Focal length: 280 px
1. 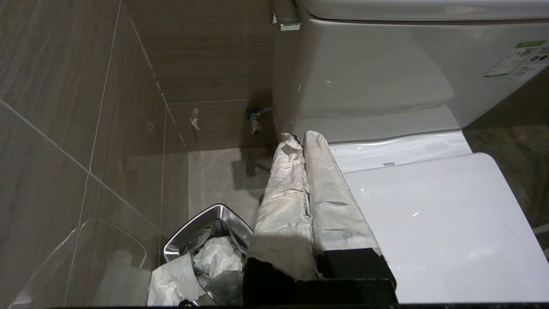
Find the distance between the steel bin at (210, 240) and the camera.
72.4cm
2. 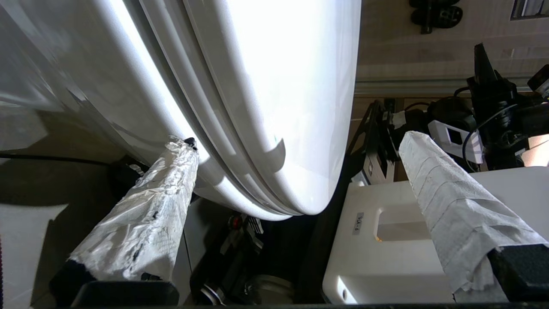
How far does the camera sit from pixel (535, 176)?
31.1cm
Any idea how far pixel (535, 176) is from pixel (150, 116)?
40.0cm
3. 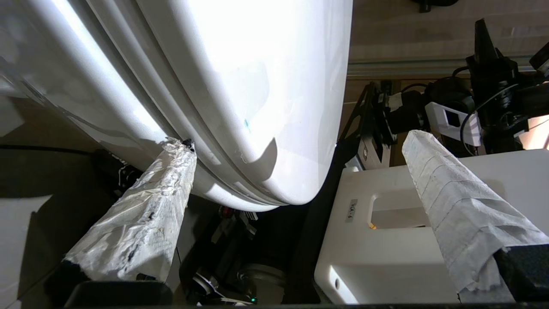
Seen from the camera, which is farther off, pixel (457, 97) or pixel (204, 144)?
pixel (457, 97)
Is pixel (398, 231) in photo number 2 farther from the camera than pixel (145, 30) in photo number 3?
yes
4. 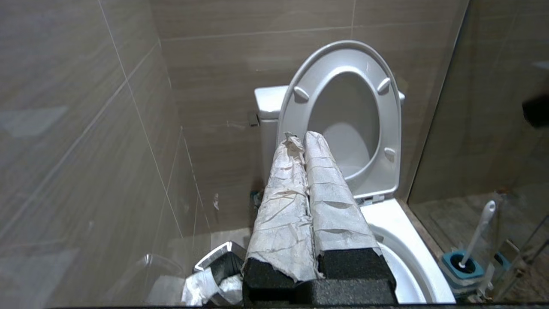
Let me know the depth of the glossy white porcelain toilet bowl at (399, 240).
78.4cm
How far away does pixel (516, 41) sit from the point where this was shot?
97.5cm
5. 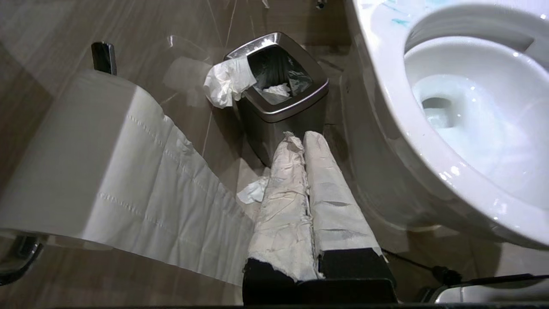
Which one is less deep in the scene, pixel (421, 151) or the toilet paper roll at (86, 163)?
the toilet paper roll at (86, 163)
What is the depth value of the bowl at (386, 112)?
40.6cm
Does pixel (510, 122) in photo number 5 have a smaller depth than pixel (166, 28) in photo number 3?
no
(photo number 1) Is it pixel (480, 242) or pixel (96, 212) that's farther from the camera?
pixel (480, 242)
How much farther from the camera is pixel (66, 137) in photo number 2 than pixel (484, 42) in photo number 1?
11.3cm
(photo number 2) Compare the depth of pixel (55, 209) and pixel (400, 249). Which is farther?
pixel (55, 209)
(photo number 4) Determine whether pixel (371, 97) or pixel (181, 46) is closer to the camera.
pixel (371, 97)
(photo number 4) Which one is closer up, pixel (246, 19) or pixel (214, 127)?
pixel (246, 19)
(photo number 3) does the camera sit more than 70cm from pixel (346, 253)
no
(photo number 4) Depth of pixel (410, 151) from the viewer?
123.0cm
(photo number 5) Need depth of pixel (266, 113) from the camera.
55.8cm
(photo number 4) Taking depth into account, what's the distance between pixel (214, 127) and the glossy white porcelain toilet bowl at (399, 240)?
72.5cm
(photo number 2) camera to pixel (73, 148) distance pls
47.9cm
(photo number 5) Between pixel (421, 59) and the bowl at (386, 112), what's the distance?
22.3cm
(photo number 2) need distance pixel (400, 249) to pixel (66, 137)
54.4cm
